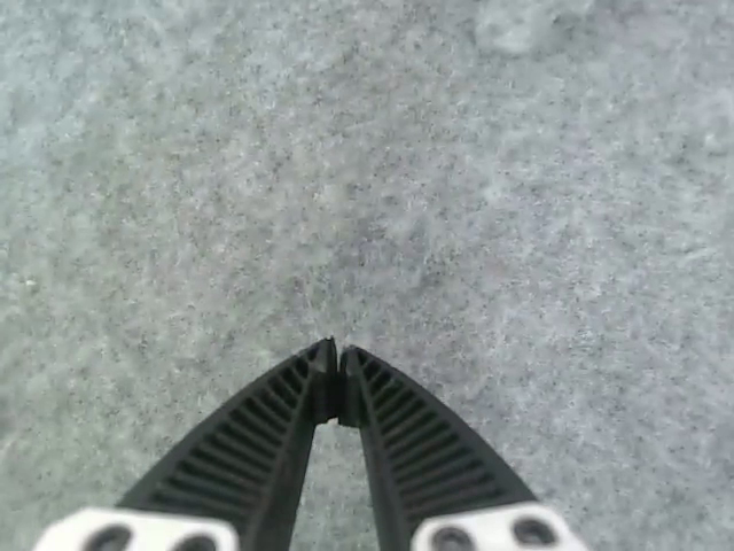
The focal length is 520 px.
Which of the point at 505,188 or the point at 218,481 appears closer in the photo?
the point at 218,481

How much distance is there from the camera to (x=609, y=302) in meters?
0.14

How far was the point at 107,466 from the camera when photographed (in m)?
0.15

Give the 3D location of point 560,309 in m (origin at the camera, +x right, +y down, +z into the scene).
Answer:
(0.054, 0.011, 0.142)

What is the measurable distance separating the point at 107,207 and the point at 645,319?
0.530 ft

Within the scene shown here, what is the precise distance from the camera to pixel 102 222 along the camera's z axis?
0.542 ft

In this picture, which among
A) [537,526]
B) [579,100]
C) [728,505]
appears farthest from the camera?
[579,100]

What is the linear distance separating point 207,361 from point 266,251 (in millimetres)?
36

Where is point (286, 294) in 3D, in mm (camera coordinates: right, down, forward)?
(-22, 8, 153)

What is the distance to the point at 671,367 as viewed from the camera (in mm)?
136

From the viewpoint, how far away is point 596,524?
0.13 meters

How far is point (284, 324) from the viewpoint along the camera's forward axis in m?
0.15

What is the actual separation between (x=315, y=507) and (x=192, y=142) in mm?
116

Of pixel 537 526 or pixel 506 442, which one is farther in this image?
pixel 506 442

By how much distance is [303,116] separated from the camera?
164mm

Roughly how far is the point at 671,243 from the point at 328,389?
100mm

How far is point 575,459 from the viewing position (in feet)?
0.44

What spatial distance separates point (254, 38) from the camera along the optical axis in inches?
6.78

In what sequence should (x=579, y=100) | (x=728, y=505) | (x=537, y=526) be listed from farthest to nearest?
(x=579, y=100)
(x=728, y=505)
(x=537, y=526)

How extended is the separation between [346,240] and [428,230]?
0.079 ft

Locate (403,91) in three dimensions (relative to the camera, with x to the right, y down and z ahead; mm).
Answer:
(13, -55, 162)

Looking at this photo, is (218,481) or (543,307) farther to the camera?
(543,307)
